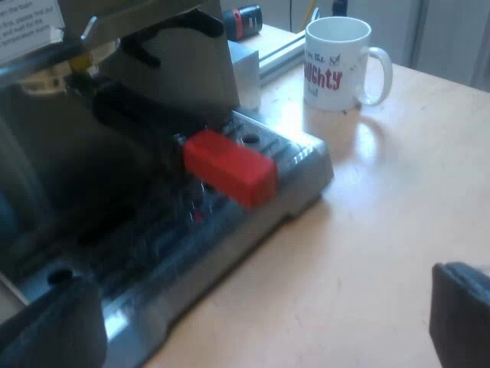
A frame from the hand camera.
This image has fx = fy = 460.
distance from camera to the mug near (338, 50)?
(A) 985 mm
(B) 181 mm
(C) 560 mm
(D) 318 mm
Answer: C
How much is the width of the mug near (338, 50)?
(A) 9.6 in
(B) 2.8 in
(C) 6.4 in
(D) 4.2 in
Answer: D
